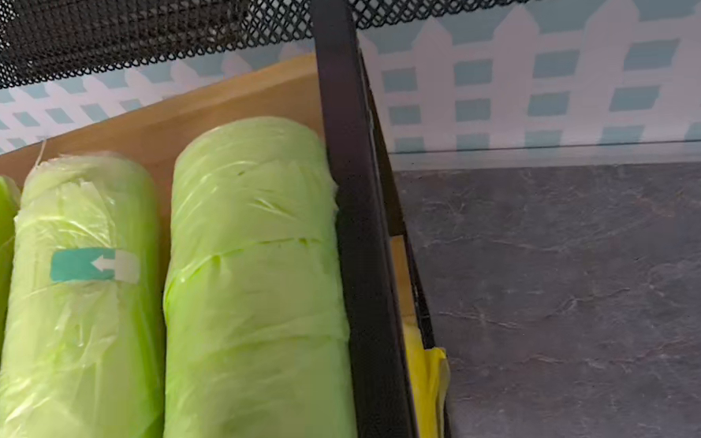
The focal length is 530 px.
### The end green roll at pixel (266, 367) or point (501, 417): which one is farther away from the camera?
point (501, 417)

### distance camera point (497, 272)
53.7 cm

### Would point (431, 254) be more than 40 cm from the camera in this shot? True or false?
true

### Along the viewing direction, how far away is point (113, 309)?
14.6 cm

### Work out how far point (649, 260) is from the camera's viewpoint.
52.3 cm

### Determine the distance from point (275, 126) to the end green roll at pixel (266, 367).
7.1 cm

